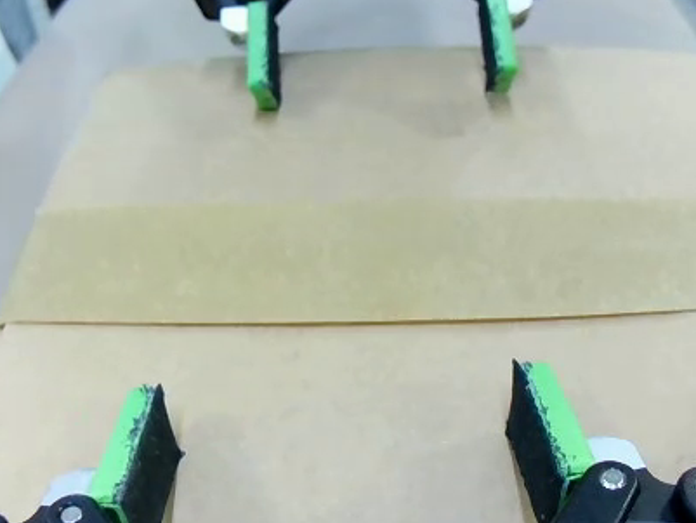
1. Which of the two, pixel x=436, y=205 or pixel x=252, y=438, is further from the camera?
Pixel x=436, y=205.
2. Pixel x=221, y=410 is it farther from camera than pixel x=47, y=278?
No.
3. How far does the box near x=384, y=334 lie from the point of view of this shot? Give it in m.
0.168m.
